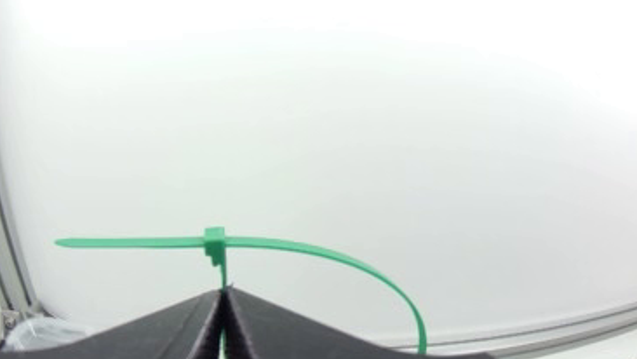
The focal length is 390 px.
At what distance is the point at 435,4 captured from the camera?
0.352 metres

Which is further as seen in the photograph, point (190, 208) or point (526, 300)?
point (526, 300)

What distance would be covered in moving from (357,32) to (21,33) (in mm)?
340

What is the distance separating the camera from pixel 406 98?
385mm

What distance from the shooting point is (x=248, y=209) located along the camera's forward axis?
41.2cm

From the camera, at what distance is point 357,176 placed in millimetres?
412

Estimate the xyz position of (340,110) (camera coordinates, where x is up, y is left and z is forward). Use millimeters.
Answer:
(66, -23, 382)

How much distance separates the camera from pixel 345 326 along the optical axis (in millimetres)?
495

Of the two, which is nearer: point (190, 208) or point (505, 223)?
point (190, 208)

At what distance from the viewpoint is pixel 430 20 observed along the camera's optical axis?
0.357m

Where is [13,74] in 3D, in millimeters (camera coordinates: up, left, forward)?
(118, 314, 314)

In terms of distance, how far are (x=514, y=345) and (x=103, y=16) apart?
667 mm

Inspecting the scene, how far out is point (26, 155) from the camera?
351mm

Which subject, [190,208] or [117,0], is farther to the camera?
[190,208]

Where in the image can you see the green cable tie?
(214,239)

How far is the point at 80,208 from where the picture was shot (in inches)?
15.20

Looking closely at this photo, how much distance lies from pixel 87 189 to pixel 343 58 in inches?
11.95

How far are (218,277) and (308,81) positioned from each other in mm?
247
